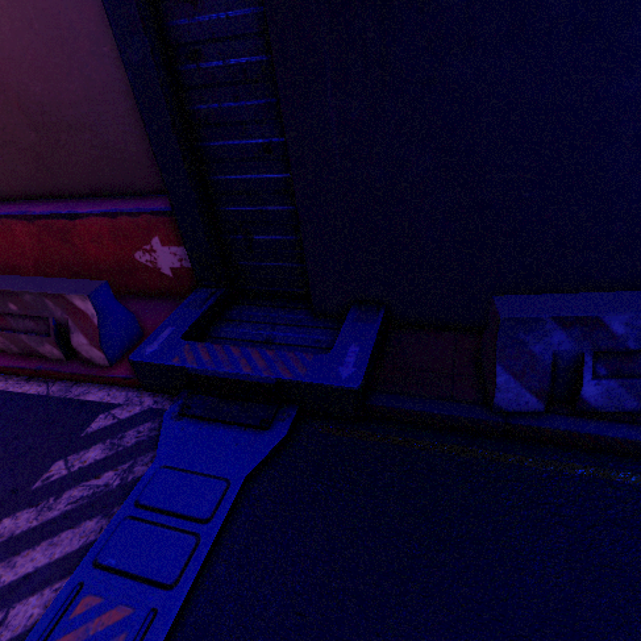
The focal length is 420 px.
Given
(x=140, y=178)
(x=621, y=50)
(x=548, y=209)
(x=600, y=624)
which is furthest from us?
(x=140, y=178)

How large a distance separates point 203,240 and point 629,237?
4.30 metres

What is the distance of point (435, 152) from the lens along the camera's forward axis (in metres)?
3.58

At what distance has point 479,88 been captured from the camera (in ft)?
10.6

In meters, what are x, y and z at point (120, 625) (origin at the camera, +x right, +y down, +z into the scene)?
(-1.27, 1.94, 2.69)

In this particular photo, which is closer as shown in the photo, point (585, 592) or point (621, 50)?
point (585, 592)

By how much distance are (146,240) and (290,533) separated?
4135 mm

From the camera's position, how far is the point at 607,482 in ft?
10.2

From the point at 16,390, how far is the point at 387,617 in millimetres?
4707

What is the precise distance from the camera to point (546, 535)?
287 centimetres

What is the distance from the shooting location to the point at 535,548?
281 cm

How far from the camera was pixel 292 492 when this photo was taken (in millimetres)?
3387

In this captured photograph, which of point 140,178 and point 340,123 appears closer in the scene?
point 340,123

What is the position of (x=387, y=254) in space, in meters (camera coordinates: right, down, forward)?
(0.68, -0.67, 4.27)

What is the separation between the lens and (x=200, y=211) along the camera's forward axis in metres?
4.83

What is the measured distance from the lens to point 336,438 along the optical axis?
148 inches

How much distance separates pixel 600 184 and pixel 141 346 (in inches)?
180

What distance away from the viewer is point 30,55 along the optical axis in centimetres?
510

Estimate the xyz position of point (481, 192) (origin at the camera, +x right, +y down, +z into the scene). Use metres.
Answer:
(1.40, -1.12, 3.66)

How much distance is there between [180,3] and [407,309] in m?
3.62

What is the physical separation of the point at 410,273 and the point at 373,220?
2.20 ft

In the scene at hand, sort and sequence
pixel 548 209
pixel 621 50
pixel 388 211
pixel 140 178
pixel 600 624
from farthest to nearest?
1. pixel 140 178
2. pixel 388 211
3. pixel 548 209
4. pixel 621 50
5. pixel 600 624

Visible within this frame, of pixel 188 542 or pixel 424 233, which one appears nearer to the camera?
pixel 188 542
